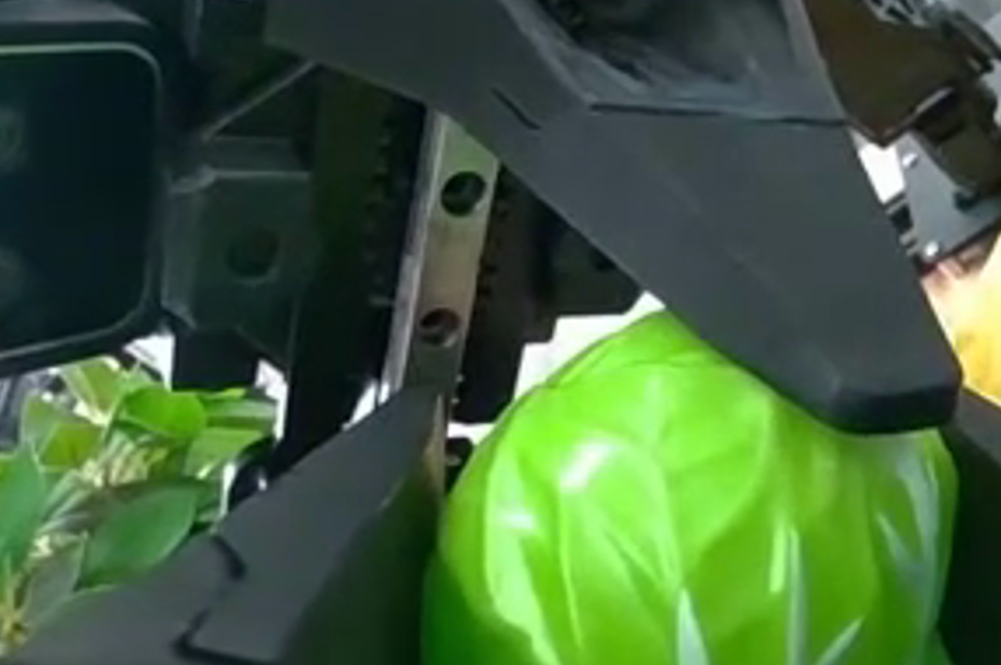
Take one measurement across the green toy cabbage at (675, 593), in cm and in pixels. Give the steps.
Real size ≈ 4.0 cm
Endpoints: (428, 593), (939, 593)
Size in pixels = 939 − 428 = 511 px
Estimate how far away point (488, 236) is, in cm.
14.7
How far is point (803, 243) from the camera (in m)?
0.096
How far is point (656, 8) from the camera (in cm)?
12.7
